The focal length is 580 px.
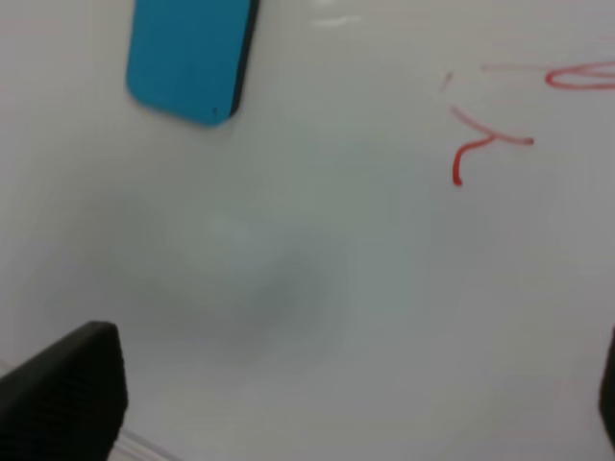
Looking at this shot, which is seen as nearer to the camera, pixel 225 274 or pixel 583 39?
pixel 583 39

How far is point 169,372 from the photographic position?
32.9 centimetres

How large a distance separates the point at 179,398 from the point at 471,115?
0.720 feet

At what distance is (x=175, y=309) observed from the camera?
0.315 m

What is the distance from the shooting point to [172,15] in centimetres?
26.5

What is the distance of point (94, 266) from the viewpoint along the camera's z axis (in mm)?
324

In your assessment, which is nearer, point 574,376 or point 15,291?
point 574,376

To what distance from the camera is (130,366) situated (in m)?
0.338

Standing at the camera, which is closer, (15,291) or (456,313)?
(456,313)

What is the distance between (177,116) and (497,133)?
148 millimetres

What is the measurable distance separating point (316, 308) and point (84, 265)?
134 millimetres

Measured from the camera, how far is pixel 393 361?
0.968 feet

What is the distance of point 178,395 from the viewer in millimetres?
333

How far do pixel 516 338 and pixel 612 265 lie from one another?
0.053m

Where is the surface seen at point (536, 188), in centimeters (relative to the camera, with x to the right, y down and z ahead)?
(9.9, -1.6, 25.2)

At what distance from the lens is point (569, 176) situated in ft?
0.817

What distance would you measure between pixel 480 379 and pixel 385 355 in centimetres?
4.7

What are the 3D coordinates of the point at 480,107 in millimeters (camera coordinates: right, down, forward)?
(74, -51, 249)

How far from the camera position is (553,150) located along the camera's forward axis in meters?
0.247

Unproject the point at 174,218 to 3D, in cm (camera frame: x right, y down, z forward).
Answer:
(-6.7, -0.4, 29.8)

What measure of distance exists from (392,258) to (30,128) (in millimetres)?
200
